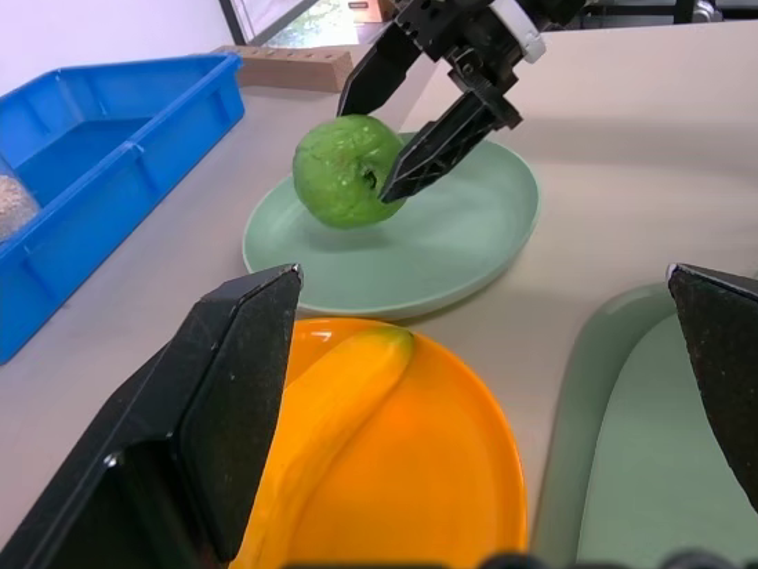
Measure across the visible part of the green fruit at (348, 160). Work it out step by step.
Actual size ≈ 6.5 cm
Edge pixels: (348, 116), (348, 228)
Size in the image = 228 − 116 = 112 px
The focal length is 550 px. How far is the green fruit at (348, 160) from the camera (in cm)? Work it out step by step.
Distance = focal length × actual size / size in the image = 550 × 6.5 / 112 = 31.9 cm
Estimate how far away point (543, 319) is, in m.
0.29
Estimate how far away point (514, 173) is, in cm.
37.3
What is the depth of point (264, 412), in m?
0.08
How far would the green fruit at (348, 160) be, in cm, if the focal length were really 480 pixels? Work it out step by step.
Distance = focal length × actual size / size in the image = 480 × 6.5 / 112 = 27.9 cm
